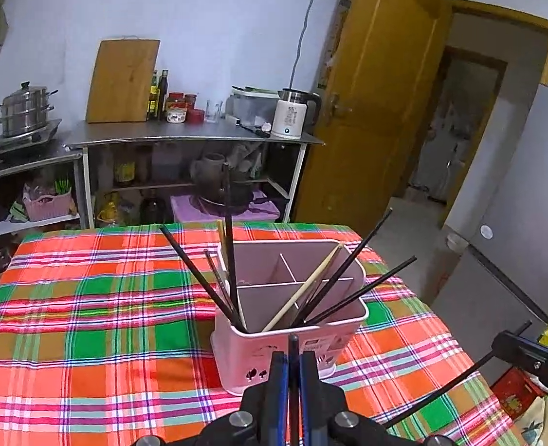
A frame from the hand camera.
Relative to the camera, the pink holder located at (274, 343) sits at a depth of 0.26 m.
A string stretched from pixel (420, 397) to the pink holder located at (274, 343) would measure 0.23 m.
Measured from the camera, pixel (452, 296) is 1.11 m away.
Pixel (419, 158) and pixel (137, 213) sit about 3.19 m from each other.
